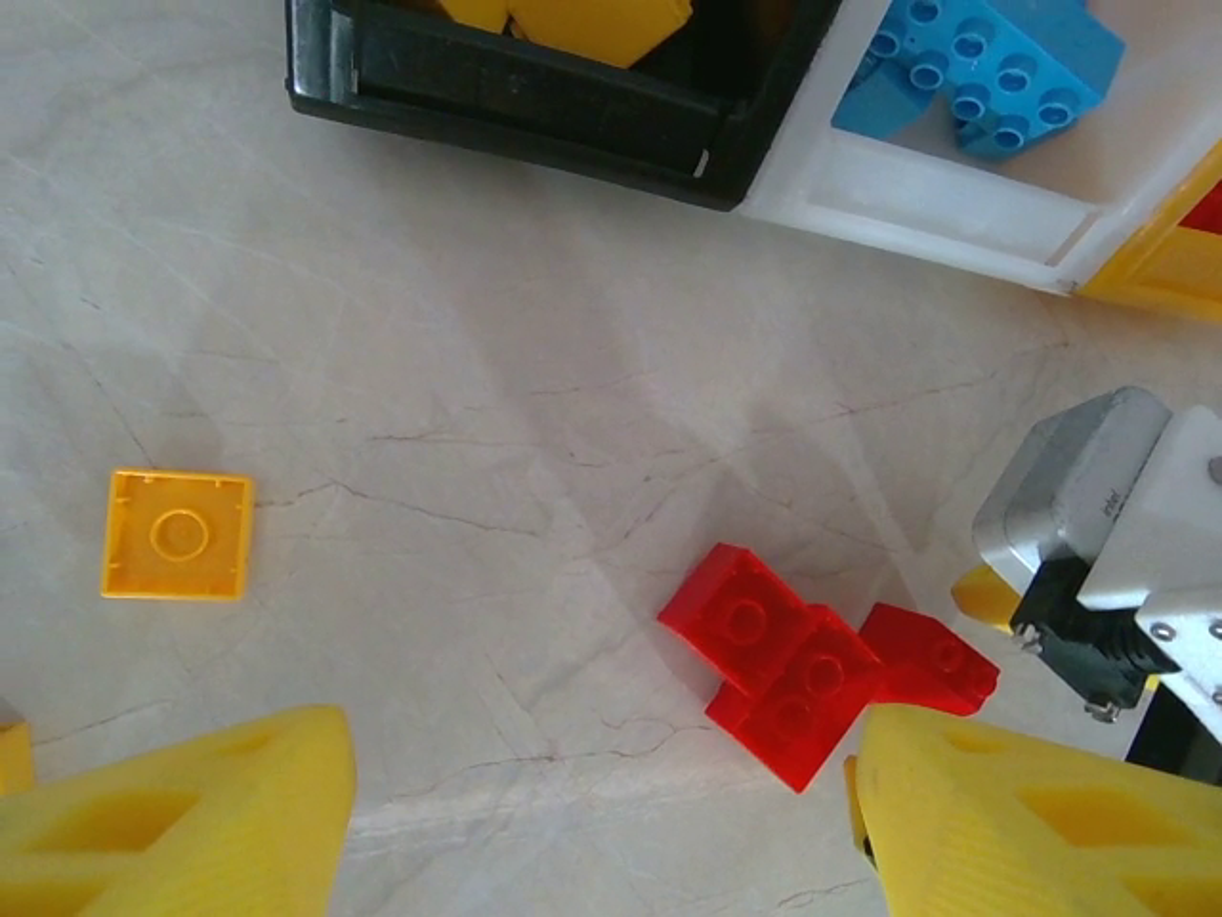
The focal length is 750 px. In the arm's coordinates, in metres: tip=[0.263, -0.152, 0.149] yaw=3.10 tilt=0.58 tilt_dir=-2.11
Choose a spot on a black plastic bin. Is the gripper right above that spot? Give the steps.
Black plastic bin: pixel (680, 125)
Going straight down, the gripper lands at: (468, 604)
Offset right in the picture ~ 0.048 m
Offset up in the picture ~ 0.126 m
Picture right, in the arm's axes = (cos(yaw), sin(yaw)) = (cos(3.10), sin(3.10)) = (-0.999, 0.042)
Picture up, in the arm's axes = (-sin(yaw), cos(yaw)) = (-0.042, -0.999)
Move = offset right * picture right + offset up * picture up = 0.048 * (-0.999, 0.042) + 0.126 * (-0.042, -0.999) = (-0.053, -0.124) m
Goal = tip + move = (0.263, -0.152) + (-0.053, -0.124) = (0.210, -0.276) m
Length of the move = sqrt((-0.053)**2 + (-0.124)**2) = 0.135 m
Lined up (within 0.02 m)? 0.135 >= 0.02, so no
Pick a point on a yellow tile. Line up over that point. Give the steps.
Yellow tile: pixel (176, 524)
Going straight down, the gripper lands at: (468, 604)
Offset right in the picture ~ -0.074 m
Offset up in the picture ~ 0.024 m
Picture right, in the arm's axes = (cos(yaw), sin(yaw)) = (cos(3.10), sin(3.10)) = (-0.999, 0.042)
Picture up, in the arm's axes = (-sin(yaw), cos(yaw)) = (-0.042, -0.999)
Move = offset right * picture right + offset up * picture up = -0.074 * (-0.999, 0.042) + 0.024 * (-0.042, -0.999) = (0.073, -0.027) m
Goal = tip + move = (0.263, -0.152) + (0.073, -0.027) = (0.336, -0.179) m
Length of the move = sqrt(0.073**2 + (-0.027)**2) = 0.078 m
Lined up to begin with (within 0.02 m)? 0.078 >= 0.02, so no
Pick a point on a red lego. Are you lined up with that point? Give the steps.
Red lego: pixel (936, 669)
Going straight down, the gripper lands at: (468, 604)
Offset right in the picture ~ 0.137 m
Offset up in the picture ~ -0.022 m
Picture right, in the arm's axes = (cos(yaw), sin(yaw)) = (cos(3.10), sin(3.10)) = (-0.999, 0.042)
Picture up, in the arm's axes = (-sin(yaw), cos(yaw)) = (-0.042, -0.999)
Move = offset right * picture right + offset up * picture up = 0.137 * (-0.999, 0.042) + (-0.022) * (-0.042, -0.999) = (-0.136, 0.028) m
Goal = tip + move = (0.263, -0.152) + (-0.136, 0.028) = (0.127, -0.124) m
Length of the move = sqrt((-0.136)**2 + 0.028**2) = 0.139 m
Lined up (within 0.02 m)? 0.139 >= 0.02, so no
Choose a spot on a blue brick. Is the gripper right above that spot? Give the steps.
Blue brick: pixel (884, 104)
Going straight down, the gripper lands at: (468, 604)
Offset right in the picture ~ 0.117 m
Offset up in the picture ~ 0.147 m
Picture right, in the arm's axes = (cos(yaw), sin(yaw)) = (cos(3.10), sin(3.10)) = (-0.999, 0.042)
Picture up, in the arm's axes = (-sin(yaw), cos(yaw)) = (-0.042, -0.999)
Move = offset right * picture right + offset up * picture up = 0.117 * (-0.999, 0.042) + 0.147 * (-0.042, -0.999) = (-0.123, -0.142) m
Goal = tip + move = (0.263, -0.152) + (-0.123, -0.142) = (0.140, -0.294) m
Length of the move = sqrt((-0.123)**2 + (-0.142)**2) = 0.188 m
Lined up (within 0.02 m)? 0.188 >= 0.02, so no
